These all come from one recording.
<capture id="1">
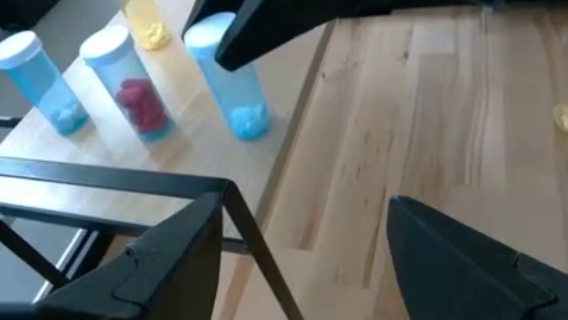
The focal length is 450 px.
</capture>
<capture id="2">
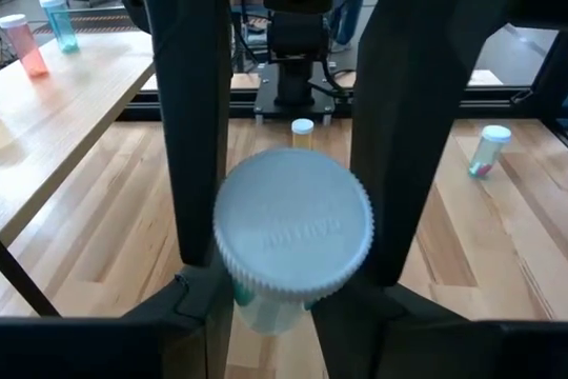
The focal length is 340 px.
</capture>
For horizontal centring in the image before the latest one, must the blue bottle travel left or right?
Right.
